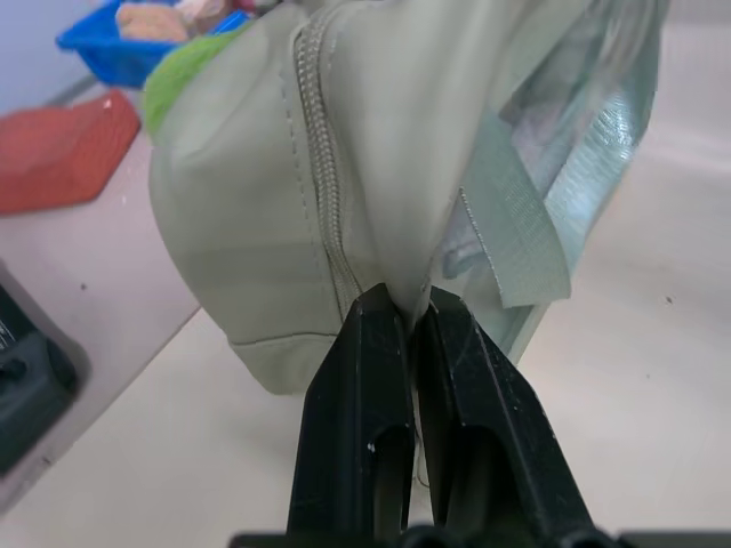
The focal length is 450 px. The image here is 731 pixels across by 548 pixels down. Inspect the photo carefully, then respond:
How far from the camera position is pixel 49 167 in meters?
0.362

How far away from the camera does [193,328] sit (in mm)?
270

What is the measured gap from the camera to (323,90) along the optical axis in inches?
3.35

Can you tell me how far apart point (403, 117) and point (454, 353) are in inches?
1.60

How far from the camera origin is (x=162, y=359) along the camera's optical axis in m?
0.262

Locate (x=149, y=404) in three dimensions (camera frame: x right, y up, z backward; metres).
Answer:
(-0.118, -0.071, -0.245)

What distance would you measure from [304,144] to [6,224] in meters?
0.438

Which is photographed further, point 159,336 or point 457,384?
point 159,336

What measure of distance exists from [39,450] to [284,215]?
0.786 feet

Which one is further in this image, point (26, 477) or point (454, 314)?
point (26, 477)

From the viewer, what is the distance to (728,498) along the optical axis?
0.159 meters

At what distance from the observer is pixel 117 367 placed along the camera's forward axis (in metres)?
0.267

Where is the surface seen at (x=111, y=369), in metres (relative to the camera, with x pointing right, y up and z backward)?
(-0.152, -0.056, -0.267)

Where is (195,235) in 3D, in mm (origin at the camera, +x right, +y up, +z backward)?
(-40, 10, -107)

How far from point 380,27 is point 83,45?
1.729 ft

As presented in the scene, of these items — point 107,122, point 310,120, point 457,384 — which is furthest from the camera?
point 107,122

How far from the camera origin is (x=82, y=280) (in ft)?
1.066

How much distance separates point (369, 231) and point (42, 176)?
0.386 metres

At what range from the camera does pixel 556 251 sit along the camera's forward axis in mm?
153

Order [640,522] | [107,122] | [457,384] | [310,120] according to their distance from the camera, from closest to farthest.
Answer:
[457,384] < [310,120] < [640,522] < [107,122]

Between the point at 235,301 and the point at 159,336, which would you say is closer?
the point at 235,301

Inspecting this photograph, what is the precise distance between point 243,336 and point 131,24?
1.529 feet

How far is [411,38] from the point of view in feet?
0.251
